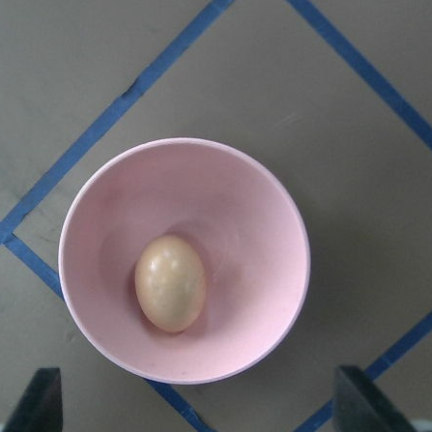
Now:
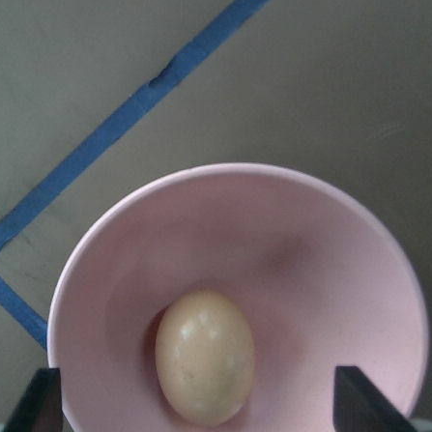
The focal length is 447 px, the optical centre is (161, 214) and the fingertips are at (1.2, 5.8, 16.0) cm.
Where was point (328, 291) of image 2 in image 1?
[253, 231]
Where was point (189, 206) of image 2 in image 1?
[149, 174]
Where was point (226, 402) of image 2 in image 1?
[187, 311]
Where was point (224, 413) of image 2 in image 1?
[186, 319]
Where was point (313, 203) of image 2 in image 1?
[232, 166]
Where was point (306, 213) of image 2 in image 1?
[228, 172]
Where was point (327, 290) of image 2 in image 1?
[252, 230]
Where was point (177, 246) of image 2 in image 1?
[146, 207]
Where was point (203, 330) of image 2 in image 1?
[166, 262]
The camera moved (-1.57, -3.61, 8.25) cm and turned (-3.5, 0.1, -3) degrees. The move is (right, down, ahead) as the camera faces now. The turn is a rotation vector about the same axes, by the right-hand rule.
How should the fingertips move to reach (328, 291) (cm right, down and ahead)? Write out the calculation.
Match in image 1: (253, 231)
Lens distortion: small
With the camera's turn undone = (253, 231) rotated by (3.5, -0.1, 3) degrees = (252, 208)
Disparity in y = 208 - 291 = -83 px
Pixels from centre = 208 - 214 = -6 px
Depth = (focal length * move down - pixels from centre * move ahead) / disparity = (447 * (-3.61) - (-6) * 8.25) / (-83) = (-1613.67 - (-49.5)) / (-83) = -1564.17 / (-83) = 18.8 cm
Right of the camera = (x - centre x) * depth / focal length = (328 - 161) * 18.8 / 447 = 7.0 cm
Down from the camera = (y - centre y) * depth / focal length = (291 - 214) * 18.8 / 447 = 3.2 cm
Offset = (right, down, depth) - fingertips = (7.0, 3.2, 18.8) - (1.2, 5.8, 16.0) = (5.8, -2.6, 2.8) cm
Would closing now pinch that exact spot? no
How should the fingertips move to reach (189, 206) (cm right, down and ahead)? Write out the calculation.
Match in image 1: (149, 174)
Lens distortion: small
With the camera's turn undone = (149, 174) rotated by (3.5, -0.1, 3) degrees = (151, 146)
Disparity in y = 146 - 206 = -60 px
Pixels from centre = 146 - 214 = -68 px
Depth = (focal length * move down - pixels from centre * move ahead) / disparity = (447 * (-3.61) - (-68) * 8.25) / (-60) = (-1613.67 - (-561)) / (-60) = -1052.67 / (-60) = 17.5 cm
Right of the camera = (x - centre x) * depth / focal length = (189 - 161) * 17.5 / 447 = 1.1 cm
Down from the camera = (y - centre y) * depth / focal length = (206 - 214) * 17.5 / 447 = -0.3 cm
Offset = (right, down, depth) - fingertips = (1.1, -0.3, 17.5) - (1.2, 5.8, 16.0) = (-0.1, -6.1, 1.5) cm
Would closing now pinch that exact spot? no
